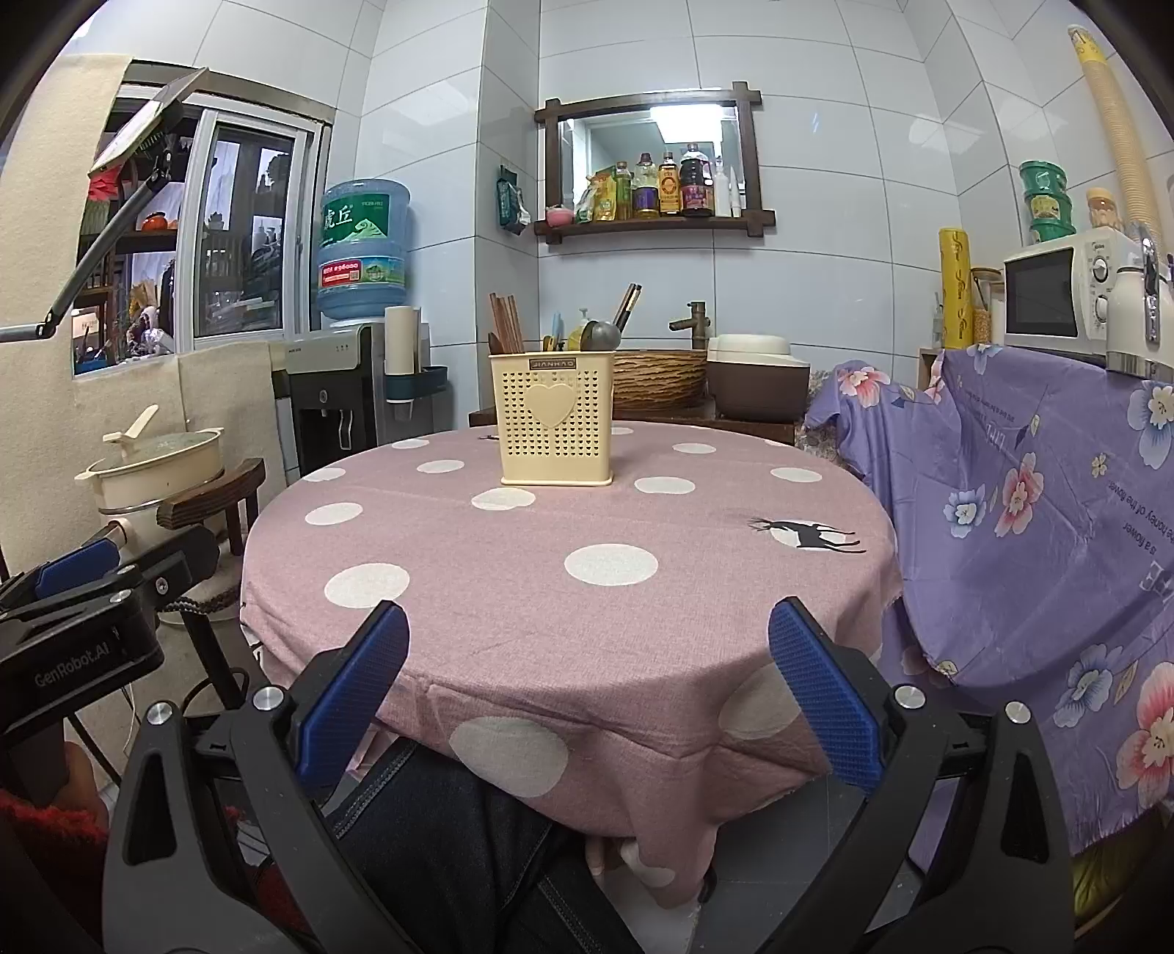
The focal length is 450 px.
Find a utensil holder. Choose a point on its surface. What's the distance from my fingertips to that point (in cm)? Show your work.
Where the fingertips would meet: pixel (591, 598), depth: about 12.9 cm
Utensil holder: pixel (552, 398), depth: about 50.5 cm
Ahead = object depth - fingertip depth = 50.5 - 12.9 = 37.6 cm
Right of the fingertips: about -4.2 cm
Down from the fingertips: about -12.1 cm
Straight-line distance = sqrt(ahead^2 + right^2 + down^2) = sqrt(37.6^2 + (-4.2)^2 + (-12.1)^2) = 39.7 cm
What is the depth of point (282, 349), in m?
1.013
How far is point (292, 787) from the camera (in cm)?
4.4
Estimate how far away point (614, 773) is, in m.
0.222
